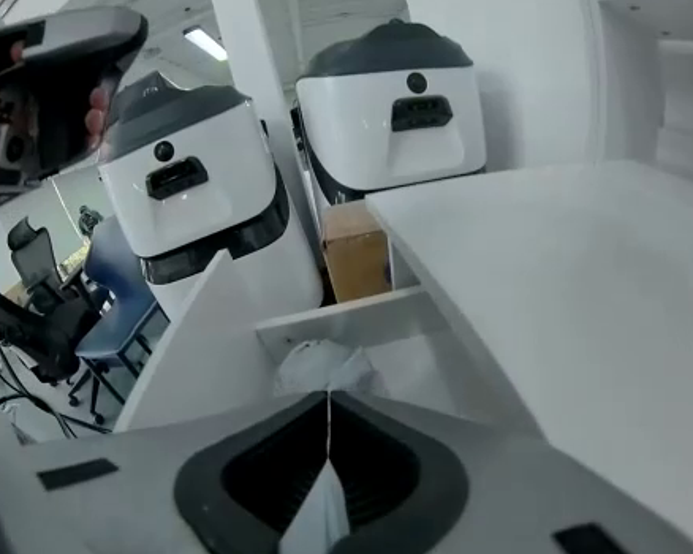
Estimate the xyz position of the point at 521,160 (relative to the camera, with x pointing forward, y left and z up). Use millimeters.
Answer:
(629, -567, 368)

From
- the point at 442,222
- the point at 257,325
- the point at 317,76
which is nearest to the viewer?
the point at 442,222

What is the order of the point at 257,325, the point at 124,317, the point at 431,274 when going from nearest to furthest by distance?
the point at 431,274
the point at 257,325
the point at 124,317

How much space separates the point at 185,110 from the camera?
44.2cm

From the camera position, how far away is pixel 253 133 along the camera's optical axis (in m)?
0.58

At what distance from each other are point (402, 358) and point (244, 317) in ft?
0.68

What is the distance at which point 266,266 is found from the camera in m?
0.70

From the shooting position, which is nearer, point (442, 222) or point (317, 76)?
point (442, 222)

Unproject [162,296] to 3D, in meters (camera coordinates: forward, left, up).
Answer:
(0.634, 0.580, -0.066)

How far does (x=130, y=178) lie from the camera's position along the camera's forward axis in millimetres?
452

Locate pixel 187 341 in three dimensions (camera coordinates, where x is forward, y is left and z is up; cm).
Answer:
(16.1, 12.3, -5.1)

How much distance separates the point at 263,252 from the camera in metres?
0.68

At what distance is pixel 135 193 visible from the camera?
0.47 meters

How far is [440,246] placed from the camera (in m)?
0.15

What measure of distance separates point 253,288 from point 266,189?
0.30 metres

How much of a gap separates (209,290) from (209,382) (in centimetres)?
8.6

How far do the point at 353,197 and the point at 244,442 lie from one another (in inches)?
24.23

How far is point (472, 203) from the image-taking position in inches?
7.73

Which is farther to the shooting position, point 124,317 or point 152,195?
point 124,317

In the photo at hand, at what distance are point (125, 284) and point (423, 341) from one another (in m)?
1.30

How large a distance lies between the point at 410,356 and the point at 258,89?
1.32 metres

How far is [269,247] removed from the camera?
687mm

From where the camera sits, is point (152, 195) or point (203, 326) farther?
point (152, 195)
